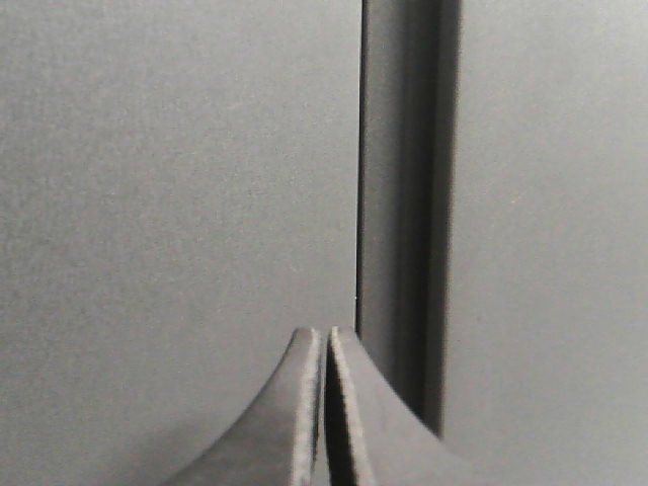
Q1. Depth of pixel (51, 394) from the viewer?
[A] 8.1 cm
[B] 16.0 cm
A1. B

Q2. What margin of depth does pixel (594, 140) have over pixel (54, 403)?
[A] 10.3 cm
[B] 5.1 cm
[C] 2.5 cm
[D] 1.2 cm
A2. A

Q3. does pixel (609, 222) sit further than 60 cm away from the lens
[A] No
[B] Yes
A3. A

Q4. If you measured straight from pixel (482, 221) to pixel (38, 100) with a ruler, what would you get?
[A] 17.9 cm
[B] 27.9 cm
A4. A

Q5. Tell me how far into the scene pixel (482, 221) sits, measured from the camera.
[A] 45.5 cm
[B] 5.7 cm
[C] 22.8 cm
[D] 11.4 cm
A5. C

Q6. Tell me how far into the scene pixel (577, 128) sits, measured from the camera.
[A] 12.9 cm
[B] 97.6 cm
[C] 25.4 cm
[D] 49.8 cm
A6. C

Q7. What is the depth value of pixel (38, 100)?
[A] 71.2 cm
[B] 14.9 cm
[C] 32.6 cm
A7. B

